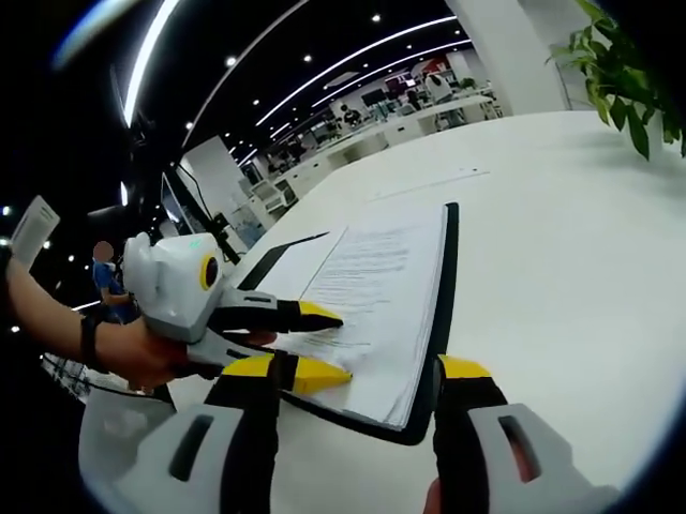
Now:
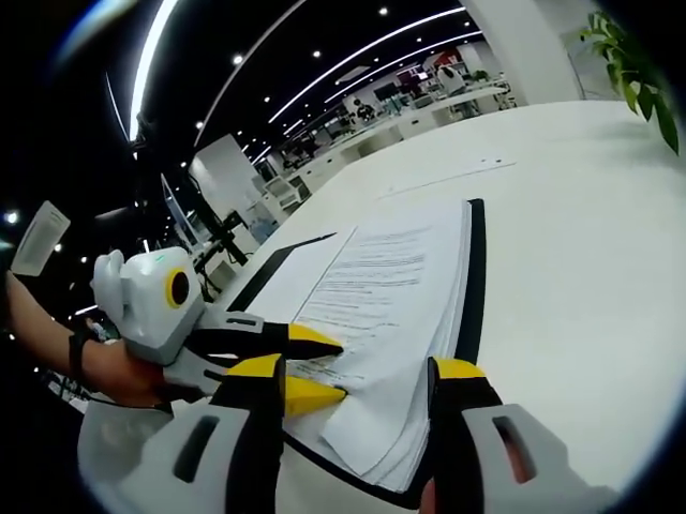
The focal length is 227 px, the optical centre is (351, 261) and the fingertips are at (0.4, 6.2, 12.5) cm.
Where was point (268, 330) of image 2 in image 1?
[281, 306]
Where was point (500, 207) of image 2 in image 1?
[474, 210]
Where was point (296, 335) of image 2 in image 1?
[306, 310]
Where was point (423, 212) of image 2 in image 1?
[407, 214]
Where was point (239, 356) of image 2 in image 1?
[251, 331]
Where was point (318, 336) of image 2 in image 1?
[324, 311]
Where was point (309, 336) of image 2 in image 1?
[316, 311]
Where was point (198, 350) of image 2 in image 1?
[217, 329]
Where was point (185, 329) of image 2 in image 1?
[210, 309]
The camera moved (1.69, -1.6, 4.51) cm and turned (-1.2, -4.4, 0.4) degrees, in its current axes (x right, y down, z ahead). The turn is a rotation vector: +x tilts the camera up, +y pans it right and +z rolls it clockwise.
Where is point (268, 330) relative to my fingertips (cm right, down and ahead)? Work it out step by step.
Match in image 1: (281, 306)
Lens distortion: too large to triangulate
Depth by eye ≈ 17.5 cm
Right of the camera ≈ -6.9 cm
Down from the camera ≈ 5.7 cm
Offset = (right, down, depth) − fingertips = (-6.9, 5.7, 17.5) − (0.4, 6.2, 12.5) = (-7.3, -0.5, 5.0) cm
Would closing now pinch that exact spot? no
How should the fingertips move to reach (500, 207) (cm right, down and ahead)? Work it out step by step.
Match in image 1: (474, 210)
Lens distortion: too large to triangulate
Depth by eye ≈ 22.4 cm
Right of the camera ≈ 17.8 cm
Down from the camera ≈ -6.6 cm
Offset = (right, down, depth) − fingertips = (17.8, -6.6, 22.4) − (0.4, 6.2, 12.5) = (17.4, -12.8, 9.9) cm
Would closing now pinch that exact spot? no
